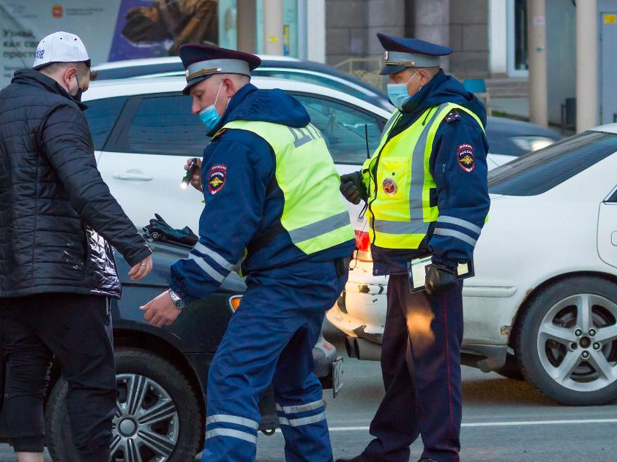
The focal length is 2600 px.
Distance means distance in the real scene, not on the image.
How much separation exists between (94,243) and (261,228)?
62 centimetres

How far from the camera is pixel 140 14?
3351 centimetres

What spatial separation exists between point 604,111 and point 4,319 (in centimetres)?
4100

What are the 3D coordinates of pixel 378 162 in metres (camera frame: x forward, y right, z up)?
(11.36, 0.30, 0.30)

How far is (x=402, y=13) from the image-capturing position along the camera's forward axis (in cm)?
4777

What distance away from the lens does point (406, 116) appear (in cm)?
1117

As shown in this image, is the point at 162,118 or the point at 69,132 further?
the point at 162,118

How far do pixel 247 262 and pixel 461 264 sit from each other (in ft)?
4.44

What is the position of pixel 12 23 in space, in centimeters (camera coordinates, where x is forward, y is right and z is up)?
(3295, -375, 263)

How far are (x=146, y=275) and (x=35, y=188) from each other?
501mm

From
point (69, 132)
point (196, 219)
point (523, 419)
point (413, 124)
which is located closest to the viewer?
point (69, 132)

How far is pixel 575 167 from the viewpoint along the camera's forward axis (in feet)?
48.2

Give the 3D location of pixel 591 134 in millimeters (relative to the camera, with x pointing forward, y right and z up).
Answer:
(15824, 1723, 590)

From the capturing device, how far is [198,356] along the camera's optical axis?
1044cm

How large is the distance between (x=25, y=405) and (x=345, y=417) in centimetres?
481

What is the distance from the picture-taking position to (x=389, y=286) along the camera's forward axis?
11507 mm

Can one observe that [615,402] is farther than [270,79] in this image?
No

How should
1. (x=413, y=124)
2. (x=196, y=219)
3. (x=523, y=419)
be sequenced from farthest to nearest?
(x=196, y=219) → (x=523, y=419) → (x=413, y=124)

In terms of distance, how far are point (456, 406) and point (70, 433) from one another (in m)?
1.83

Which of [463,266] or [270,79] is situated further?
[270,79]

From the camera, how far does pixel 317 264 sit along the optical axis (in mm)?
9734

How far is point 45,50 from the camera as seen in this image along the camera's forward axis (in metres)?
9.57

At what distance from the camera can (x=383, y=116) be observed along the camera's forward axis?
59.7 feet
